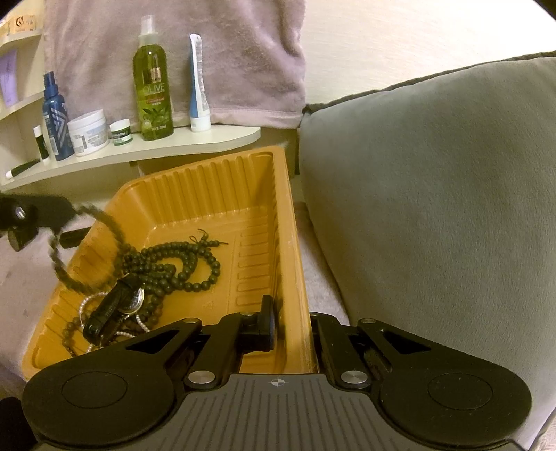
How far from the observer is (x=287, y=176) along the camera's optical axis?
0.23 m

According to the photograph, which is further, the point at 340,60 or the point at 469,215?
the point at 340,60

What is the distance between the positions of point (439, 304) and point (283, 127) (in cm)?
30.3

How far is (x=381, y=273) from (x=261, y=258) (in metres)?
0.11

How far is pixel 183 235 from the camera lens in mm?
291

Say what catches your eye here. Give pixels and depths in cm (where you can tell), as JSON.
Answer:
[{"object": "dark bead strand", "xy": [119, 236]}, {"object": "grey cushion", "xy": [434, 194], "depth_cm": 14.3}, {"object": "orange tray", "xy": [288, 222], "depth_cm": 16.1}]

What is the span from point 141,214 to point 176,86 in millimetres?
184

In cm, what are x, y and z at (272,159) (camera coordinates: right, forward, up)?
(-0.4, 26.4, 8.3)

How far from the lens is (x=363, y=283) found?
0.655 feet

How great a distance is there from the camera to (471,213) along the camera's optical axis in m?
0.12

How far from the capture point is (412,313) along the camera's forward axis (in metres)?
0.16

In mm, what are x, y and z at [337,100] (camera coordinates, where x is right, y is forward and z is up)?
(75, 279, 168)

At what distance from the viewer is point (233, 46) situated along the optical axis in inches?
10.60

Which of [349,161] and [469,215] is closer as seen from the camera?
[469,215]

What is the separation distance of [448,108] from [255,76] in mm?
259

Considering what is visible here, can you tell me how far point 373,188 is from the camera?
0.19 metres

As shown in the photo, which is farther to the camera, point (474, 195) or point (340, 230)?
point (340, 230)

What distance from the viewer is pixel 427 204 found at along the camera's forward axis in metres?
0.15
